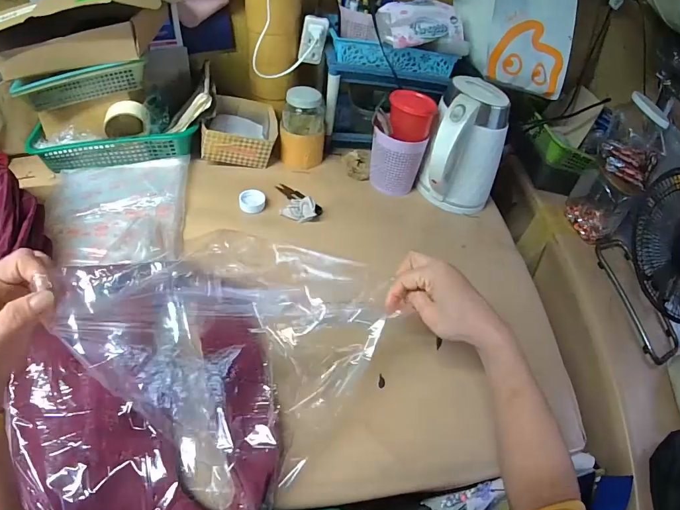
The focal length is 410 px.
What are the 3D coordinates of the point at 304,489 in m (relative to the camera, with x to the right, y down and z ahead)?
(-0.026, 0.254, 0.394)

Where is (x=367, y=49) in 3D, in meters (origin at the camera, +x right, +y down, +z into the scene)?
(0.069, -0.355, 0.650)

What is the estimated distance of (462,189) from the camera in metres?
0.682

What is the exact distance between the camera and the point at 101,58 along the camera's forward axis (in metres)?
0.496

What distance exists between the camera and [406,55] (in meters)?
0.655

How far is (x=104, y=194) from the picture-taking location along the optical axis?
595mm

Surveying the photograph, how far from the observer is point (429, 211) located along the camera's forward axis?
0.701 m

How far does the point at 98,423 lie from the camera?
35.3 centimetres

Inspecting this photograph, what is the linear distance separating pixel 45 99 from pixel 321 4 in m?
0.509

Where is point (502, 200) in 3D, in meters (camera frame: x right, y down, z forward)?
(0.410, -0.138, 0.950)

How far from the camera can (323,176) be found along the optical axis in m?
0.728

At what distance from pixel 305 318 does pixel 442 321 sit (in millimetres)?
146

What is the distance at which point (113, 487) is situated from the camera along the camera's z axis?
0.319 metres

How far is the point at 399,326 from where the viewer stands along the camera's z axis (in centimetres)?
52.3
